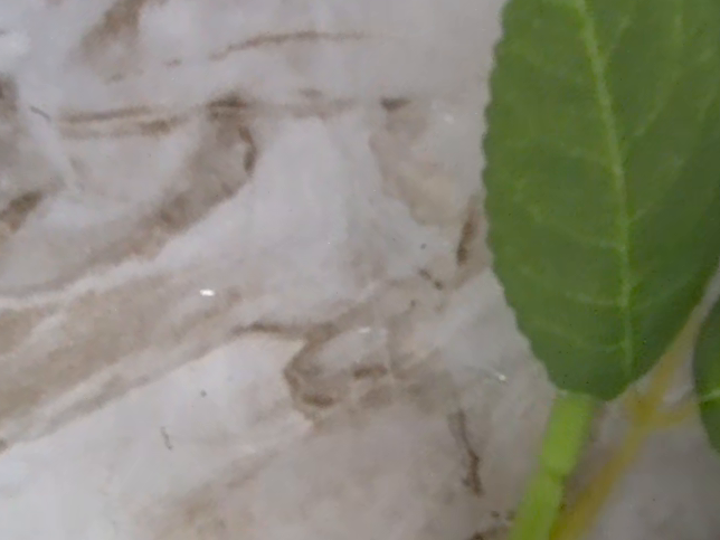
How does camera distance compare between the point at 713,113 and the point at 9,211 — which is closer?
the point at 713,113

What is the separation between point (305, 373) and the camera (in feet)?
0.33

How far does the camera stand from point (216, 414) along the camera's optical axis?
101mm

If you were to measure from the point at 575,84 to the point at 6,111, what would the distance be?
0.08 m

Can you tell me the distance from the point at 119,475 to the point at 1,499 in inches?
0.65

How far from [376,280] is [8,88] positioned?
58 mm

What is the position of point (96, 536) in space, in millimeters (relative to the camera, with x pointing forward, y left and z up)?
(99, 36, -34)

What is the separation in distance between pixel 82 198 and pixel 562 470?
0.07 m

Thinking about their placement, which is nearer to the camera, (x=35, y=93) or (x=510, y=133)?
(x=510, y=133)

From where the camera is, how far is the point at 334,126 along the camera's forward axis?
108 millimetres

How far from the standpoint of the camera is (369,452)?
98 millimetres

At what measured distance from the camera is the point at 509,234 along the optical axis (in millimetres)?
83

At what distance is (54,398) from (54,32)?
0.05 meters

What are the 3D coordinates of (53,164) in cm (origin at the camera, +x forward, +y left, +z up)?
(11.1, 4.3, 1.3)

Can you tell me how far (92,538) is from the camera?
0.325 ft

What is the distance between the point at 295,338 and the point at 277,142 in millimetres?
25

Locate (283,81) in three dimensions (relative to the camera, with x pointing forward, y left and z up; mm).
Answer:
(111, 10, 23)

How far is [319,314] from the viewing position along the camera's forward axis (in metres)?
0.10

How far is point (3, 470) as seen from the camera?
102 millimetres

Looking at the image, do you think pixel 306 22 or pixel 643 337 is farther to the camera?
pixel 306 22

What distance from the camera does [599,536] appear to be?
0.306ft
